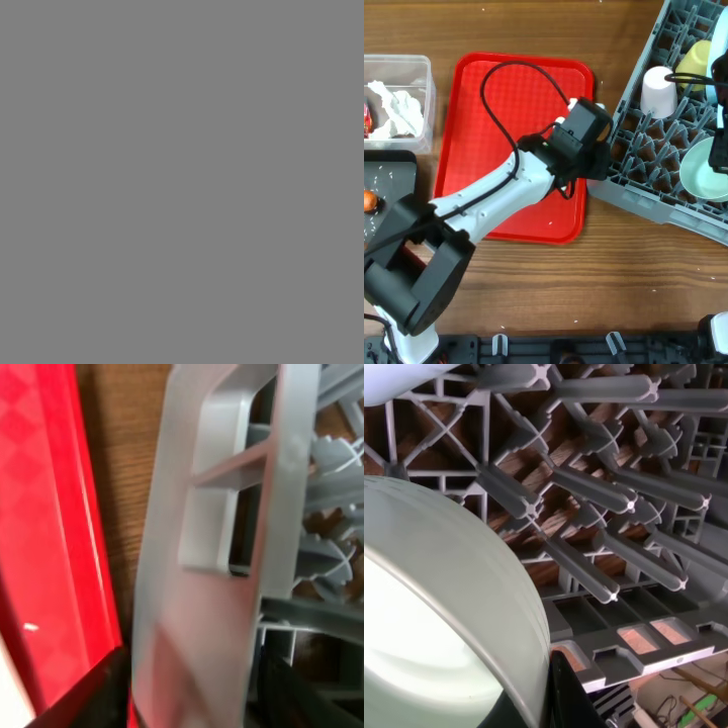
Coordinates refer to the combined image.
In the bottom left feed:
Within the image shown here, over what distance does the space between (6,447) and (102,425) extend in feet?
0.141

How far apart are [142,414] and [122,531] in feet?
0.194

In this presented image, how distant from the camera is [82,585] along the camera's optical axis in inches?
5.70

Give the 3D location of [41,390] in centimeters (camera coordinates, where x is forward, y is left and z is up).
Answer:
(14.5, 6.1, 6.8)

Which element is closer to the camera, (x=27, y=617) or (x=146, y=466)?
(x=27, y=617)

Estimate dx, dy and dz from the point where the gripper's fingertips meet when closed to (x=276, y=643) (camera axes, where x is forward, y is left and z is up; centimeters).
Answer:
(7.3, -4.6, -1.7)

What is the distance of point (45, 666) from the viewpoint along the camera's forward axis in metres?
0.145

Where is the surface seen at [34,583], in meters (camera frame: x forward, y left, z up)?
(0.144, 0.063, -0.016)

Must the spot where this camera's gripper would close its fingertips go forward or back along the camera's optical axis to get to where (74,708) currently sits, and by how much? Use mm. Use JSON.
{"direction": "back", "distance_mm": 33}

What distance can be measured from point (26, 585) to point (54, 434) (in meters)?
0.066

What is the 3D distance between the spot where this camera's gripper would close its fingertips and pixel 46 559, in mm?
84

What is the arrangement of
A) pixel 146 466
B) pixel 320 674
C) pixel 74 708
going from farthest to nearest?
pixel 320 674
pixel 146 466
pixel 74 708

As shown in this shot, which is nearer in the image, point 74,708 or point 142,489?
point 74,708

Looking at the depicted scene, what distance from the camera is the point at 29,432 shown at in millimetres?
144

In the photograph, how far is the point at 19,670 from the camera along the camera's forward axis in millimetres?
142

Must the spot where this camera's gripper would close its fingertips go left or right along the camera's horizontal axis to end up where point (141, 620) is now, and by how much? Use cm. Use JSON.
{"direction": "left", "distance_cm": 2.0}

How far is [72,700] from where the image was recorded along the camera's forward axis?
0.065m

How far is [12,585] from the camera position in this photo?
0.141 meters

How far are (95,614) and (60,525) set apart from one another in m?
0.042

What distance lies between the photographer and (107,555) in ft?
0.511

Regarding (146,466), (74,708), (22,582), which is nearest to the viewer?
(74,708)

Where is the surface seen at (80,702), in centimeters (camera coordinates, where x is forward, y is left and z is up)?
(6.4, 2.0, -3.0)

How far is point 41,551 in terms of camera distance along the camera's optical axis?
0.144m

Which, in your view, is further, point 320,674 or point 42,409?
point 320,674

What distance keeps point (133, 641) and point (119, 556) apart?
40 millimetres

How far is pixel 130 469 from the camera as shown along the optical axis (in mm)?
161
